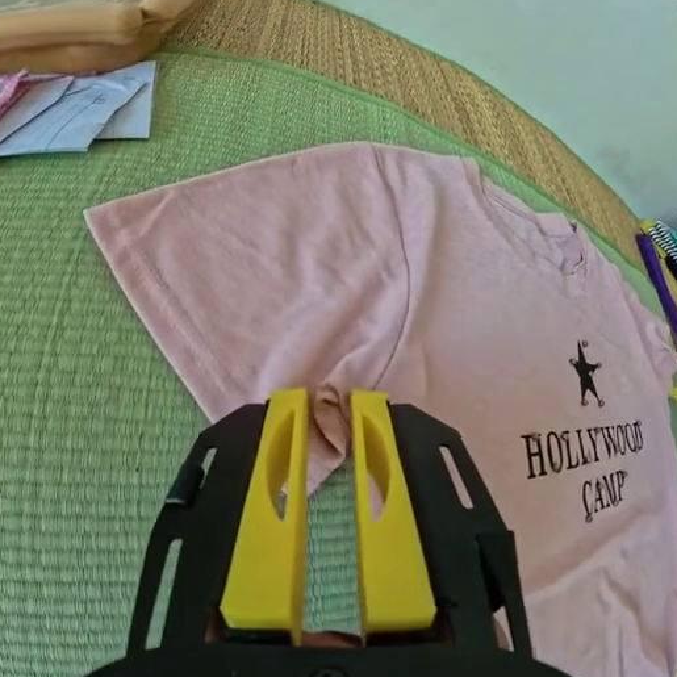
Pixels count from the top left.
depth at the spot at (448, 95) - 21.9 in.
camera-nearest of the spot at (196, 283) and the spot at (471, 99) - The spot at (196, 283).
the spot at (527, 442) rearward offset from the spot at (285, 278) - 2.0 in.
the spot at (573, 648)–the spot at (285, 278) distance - 18.9 in.
